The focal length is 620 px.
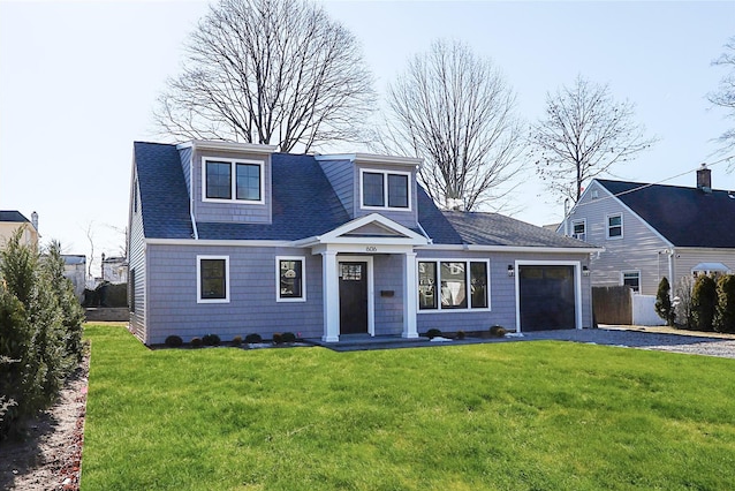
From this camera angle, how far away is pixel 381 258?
16734 mm

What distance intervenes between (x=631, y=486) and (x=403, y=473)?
1982mm

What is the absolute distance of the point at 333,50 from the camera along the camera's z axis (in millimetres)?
32322

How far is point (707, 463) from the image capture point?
589 centimetres

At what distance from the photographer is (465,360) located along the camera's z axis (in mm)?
10623

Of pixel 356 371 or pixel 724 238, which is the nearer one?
pixel 356 371

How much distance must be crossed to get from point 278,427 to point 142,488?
1793mm

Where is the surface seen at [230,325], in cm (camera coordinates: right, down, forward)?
(-330, 194, 1503)

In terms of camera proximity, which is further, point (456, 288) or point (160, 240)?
point (456, 288)

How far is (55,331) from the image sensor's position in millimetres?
7866

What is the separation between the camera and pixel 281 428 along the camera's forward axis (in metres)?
6.47

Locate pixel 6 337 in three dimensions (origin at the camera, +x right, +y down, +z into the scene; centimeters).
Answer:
(-346, 88, 594)

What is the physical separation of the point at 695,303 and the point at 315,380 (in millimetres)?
15344

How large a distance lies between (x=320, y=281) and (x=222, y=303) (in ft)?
8.35

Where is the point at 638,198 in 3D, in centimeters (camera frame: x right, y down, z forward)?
(1185, -204, 2714)

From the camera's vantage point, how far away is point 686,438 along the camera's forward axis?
6506 millimetres

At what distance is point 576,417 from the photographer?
23.4 ft

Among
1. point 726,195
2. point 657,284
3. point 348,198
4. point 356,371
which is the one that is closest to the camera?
point 356,371

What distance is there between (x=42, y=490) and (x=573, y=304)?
55.5 ft

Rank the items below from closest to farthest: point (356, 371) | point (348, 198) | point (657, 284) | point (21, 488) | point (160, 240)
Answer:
1. point (21, 488)
2. point (356, 371)
3. point (160, 240)
4. point (348, 198)
5. point (657, 284)

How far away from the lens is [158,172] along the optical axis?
54.7ft

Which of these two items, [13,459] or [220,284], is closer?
[13,459]

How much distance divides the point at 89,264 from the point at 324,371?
46660mm
